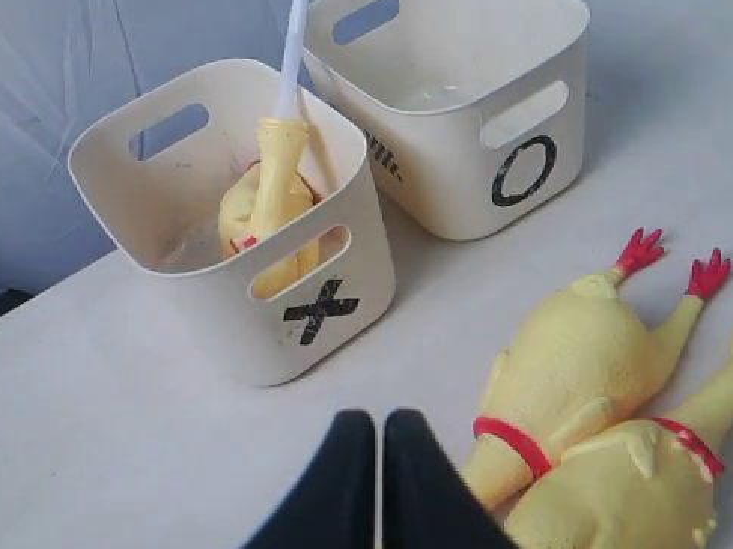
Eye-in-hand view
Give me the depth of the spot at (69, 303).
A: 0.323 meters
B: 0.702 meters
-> B
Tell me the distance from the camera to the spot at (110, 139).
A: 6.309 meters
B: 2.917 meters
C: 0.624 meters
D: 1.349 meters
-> C
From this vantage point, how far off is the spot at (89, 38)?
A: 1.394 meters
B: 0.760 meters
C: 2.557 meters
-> B
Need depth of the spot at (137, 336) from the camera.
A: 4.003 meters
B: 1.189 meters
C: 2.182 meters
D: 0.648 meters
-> D
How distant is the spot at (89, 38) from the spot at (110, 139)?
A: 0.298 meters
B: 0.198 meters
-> B
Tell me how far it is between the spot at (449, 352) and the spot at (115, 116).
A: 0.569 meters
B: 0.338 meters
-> B
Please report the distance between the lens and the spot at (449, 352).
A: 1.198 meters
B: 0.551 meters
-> B
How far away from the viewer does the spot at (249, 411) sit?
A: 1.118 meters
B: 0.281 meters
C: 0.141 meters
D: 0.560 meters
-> D
